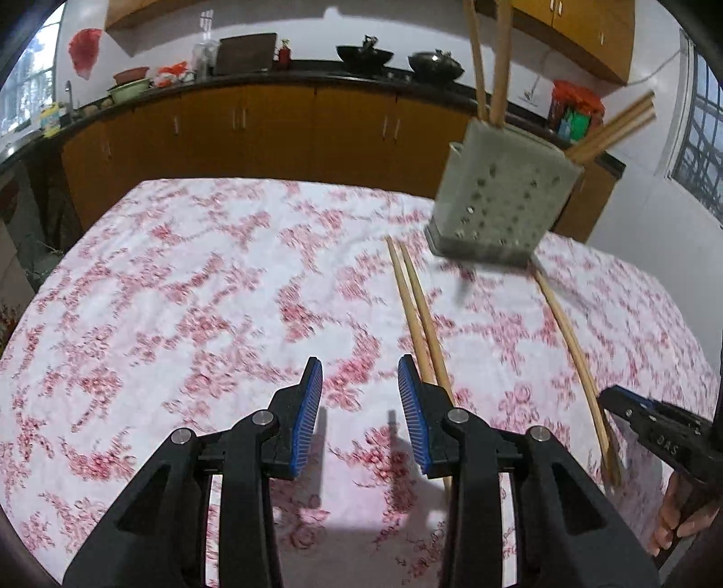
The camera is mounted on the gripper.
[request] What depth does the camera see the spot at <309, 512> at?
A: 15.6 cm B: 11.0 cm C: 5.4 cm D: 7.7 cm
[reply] B
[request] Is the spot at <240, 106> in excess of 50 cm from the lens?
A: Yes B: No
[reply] A
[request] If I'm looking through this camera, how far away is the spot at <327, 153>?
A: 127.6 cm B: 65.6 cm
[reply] A
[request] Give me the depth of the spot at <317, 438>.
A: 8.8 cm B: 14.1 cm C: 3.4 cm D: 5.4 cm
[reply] B
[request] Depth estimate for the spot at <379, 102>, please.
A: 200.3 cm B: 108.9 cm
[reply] B
